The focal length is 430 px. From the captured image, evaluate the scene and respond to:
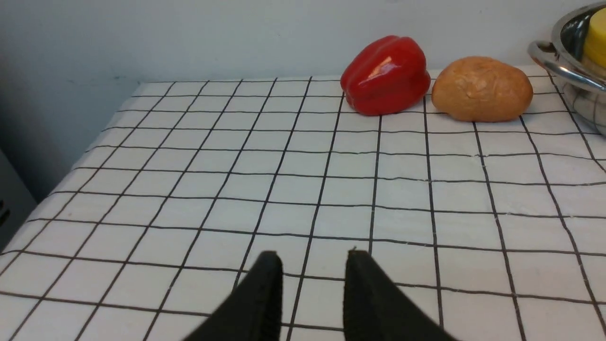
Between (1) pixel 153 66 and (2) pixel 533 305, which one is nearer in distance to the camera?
(2) pixel 533 305

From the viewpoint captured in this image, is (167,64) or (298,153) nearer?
(298,153)

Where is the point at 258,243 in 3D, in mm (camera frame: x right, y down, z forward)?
(-36, 53, 337)

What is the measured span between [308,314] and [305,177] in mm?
146

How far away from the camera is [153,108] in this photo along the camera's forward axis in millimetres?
526

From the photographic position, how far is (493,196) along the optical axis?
1.172 ft

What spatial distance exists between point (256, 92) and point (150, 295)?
30.2 cm

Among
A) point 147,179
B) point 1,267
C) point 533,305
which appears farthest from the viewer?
point 147,179

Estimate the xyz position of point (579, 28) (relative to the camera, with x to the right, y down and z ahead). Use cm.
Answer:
(29.3, -15.8, 45.6)

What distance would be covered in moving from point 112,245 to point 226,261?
0.099 meters

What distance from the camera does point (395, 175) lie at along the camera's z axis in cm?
38.9

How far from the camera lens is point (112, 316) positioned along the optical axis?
295 mm

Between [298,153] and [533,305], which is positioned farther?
[298,153]

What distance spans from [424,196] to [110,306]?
0.843 ft

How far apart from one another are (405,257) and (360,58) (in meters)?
0.239

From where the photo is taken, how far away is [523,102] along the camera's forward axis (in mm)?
415

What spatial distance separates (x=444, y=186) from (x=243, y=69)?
1.039 feet

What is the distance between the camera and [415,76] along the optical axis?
1.470 ft

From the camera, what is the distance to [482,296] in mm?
283

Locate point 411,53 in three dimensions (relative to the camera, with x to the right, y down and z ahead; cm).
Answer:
(11.0, -12.6, 44.0)

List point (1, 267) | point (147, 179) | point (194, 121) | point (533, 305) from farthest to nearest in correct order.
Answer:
1. point (194, 121)
2. point (147, 179)
3. point (1, 267)
4. point (533, 305)

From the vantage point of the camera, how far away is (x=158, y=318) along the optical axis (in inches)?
11.42

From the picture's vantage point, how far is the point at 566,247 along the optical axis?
0.309 metres
